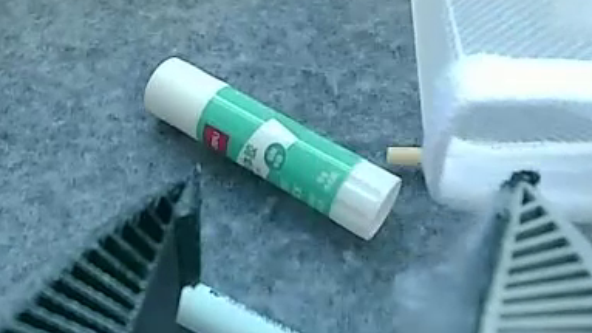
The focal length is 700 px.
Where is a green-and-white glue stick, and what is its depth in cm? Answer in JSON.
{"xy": [354, 192], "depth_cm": 19.0}
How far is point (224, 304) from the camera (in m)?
0.189
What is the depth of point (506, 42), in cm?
22.6
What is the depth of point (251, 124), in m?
0.207
